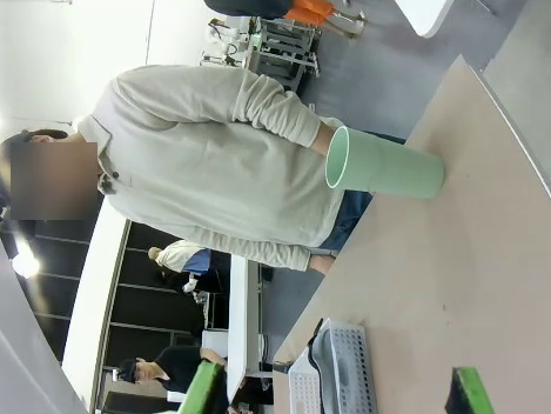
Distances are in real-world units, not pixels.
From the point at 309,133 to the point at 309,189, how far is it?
153 mm

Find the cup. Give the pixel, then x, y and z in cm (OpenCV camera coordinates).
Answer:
[389, 169], at (15.3, -5.1, 55.8)

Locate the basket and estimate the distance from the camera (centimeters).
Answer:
(349, 389), 66.4 centimeters

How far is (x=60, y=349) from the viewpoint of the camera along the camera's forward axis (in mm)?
5402

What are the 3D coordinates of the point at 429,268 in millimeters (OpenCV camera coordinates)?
(223, 88, 582)

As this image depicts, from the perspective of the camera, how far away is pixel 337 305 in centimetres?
91.4

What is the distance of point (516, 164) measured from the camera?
439 mm

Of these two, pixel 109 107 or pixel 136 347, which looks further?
pixel 136 347

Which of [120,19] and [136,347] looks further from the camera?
[136,347]

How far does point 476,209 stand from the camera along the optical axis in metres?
0.499

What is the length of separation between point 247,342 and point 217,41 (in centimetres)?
447.7

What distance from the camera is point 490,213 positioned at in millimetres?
471

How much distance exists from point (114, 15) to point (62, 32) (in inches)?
26.72

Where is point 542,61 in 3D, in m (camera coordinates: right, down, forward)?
(1.070, -0.623, 1.429)

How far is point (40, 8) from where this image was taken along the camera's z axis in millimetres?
4179

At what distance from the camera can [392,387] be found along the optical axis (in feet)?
2.028

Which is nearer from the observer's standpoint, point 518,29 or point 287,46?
point 518,29

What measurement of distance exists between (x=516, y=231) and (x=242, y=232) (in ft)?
2.263

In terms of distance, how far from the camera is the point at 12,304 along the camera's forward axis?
2750mm
